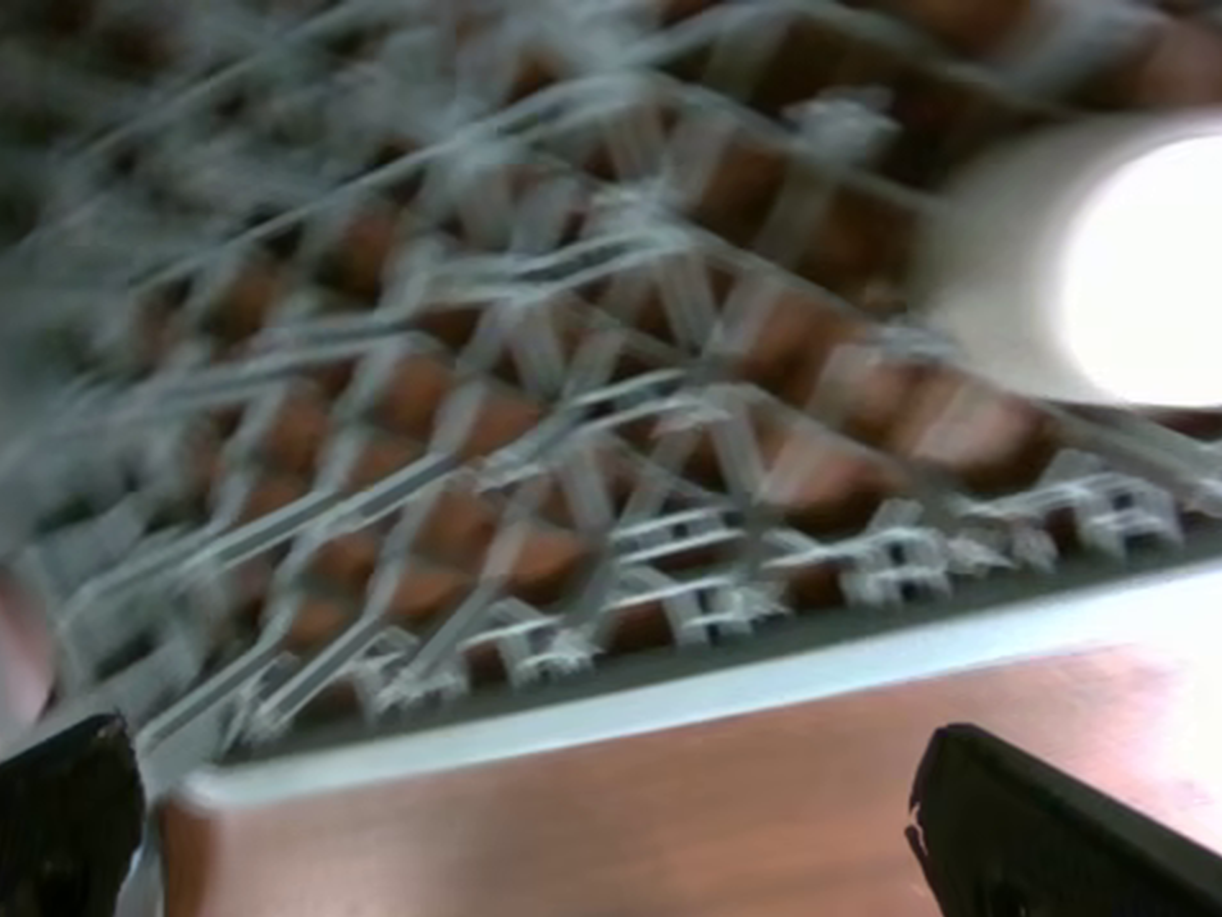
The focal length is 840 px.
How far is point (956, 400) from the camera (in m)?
0.268
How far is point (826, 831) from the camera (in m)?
0.321
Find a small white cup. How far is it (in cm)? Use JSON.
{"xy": [1138, 267], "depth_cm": 16.6}
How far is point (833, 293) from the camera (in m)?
0.271
